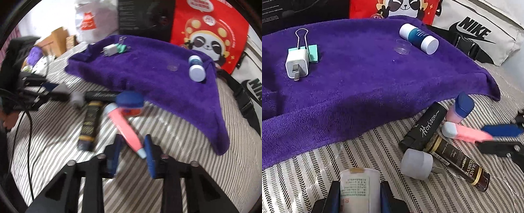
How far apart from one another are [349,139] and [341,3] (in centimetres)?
28.5

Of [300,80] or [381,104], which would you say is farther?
[300,80]

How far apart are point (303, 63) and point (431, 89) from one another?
14.6cm

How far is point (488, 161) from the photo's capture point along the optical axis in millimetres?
170

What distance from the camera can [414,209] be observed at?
11.3cm

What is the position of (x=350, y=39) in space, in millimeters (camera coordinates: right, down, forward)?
(-69, -122, 275)

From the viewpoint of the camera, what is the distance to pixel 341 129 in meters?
0.13

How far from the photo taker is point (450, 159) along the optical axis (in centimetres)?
14.5

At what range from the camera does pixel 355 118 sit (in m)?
0.13

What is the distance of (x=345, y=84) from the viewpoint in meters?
0.19

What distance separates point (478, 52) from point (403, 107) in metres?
0.34

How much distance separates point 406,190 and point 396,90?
0.09m

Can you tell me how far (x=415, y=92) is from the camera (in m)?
0.16

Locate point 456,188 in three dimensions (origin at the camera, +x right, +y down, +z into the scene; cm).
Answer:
(6.4, 7.2, 13.6)

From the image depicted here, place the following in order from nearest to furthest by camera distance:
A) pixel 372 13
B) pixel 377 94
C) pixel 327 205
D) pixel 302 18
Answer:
pixel 327 205 → pixel 377 94 → pixel 302 18 → pixel 372 13

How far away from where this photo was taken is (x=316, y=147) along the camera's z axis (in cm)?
12.6

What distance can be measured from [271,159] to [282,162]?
11 millimetres

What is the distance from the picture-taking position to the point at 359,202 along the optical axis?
0.08m

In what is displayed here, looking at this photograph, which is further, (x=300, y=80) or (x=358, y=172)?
(x=300, y=80)

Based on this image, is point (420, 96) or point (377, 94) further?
point (420, 96)

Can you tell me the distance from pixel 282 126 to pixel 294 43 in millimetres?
190

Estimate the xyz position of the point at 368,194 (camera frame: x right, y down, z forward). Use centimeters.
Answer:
(-1.3, 5.2, 8.7)

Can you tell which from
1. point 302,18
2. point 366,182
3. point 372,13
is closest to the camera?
point 366,182
